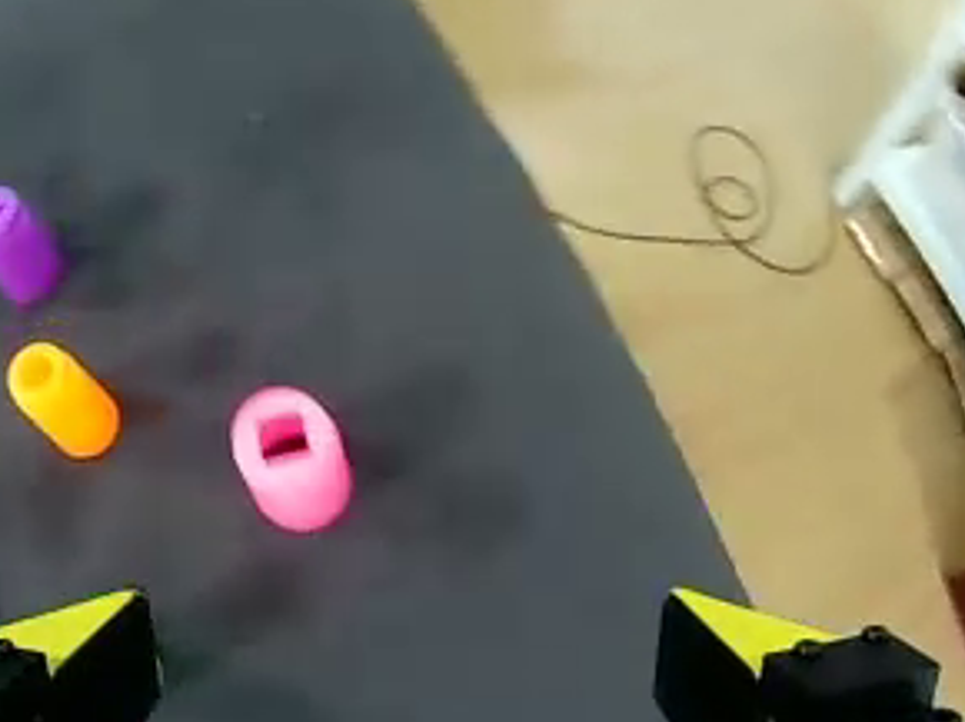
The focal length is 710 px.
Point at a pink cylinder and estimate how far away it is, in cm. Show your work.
Pixel: (287, 444)
Edge pixels: (248, 481), (338, 437)
Size in pixels = sqrt((338 - 248)**2 + (481 - 437)**2) = 100 px
Real size ~ 3.4 cm
Distance = focal length * real size / size in pixels = 710 * 3.4 / 100 = 24.1 cm
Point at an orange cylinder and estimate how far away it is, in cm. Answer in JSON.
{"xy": [64, 404], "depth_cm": 24.2}
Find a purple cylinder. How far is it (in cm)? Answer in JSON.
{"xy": [21, 254], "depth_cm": 27.7}
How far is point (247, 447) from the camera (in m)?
0.228
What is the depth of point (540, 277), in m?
0.327
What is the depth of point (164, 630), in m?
0.251
